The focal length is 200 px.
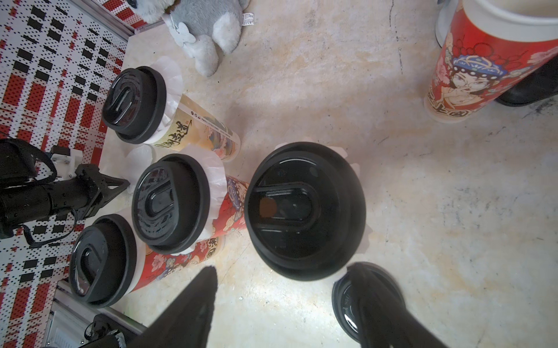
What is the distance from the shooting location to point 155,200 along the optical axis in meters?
0.19

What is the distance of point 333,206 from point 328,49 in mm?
327

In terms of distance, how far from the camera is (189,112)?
26.5cm

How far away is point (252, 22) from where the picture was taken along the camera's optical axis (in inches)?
16.91

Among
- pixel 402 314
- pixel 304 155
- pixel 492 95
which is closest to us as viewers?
pixel 402 314

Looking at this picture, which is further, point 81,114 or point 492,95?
point 81,114

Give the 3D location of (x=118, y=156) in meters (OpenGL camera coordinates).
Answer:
(-0.445, 0.037, -0.533)

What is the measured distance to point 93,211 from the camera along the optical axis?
1.364ft

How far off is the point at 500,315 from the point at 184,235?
1.124 ft

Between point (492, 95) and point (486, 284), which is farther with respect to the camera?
point (486, 284)

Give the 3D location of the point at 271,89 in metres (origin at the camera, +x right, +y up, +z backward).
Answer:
(-0.019, 0.149, -0.381)

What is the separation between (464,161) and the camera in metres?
0.25

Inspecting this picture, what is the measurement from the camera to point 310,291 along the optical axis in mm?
290

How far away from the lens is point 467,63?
164mm

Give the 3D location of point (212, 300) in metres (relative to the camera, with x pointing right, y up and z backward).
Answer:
(-0.033, -0.059, -0.095)

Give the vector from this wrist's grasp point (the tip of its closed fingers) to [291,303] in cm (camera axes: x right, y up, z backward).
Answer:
(1.5, -13.8, -20.2)

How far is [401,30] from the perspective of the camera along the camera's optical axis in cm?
31.0

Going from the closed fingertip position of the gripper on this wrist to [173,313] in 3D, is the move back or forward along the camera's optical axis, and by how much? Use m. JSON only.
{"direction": "back", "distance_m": 0.028}

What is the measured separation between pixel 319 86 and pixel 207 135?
0.21 metres

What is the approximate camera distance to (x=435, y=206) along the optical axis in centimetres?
25.2

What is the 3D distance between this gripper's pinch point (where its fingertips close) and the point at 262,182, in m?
0.06

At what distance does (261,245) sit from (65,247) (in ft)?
2.41

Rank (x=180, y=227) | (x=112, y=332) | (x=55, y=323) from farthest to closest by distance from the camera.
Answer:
(x=55, y=323) → (x=112, y=332) → (x=180, y=227)

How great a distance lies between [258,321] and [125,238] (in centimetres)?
22.8

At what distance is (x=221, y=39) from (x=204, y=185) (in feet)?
1.19

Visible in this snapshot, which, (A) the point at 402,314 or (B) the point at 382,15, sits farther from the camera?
(B) the point at 382,15

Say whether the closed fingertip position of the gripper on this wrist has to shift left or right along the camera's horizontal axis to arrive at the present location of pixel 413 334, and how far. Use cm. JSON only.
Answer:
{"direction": "right", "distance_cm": 4.0}
